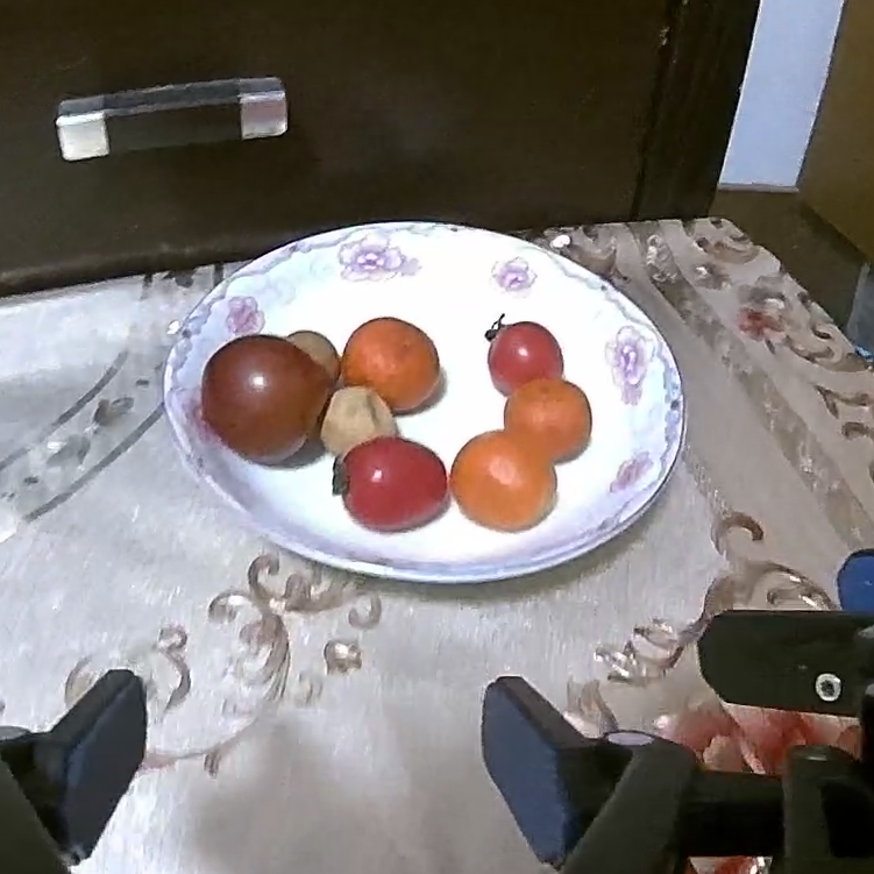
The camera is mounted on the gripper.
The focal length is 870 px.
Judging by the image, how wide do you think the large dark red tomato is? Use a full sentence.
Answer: Edge to edge, the large dark red tomato spans 4.1 cm.
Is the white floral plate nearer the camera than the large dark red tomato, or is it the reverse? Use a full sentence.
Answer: Of the white floral plate and the large dark red tomato, the lower depth value goes to the large dark red tomato.
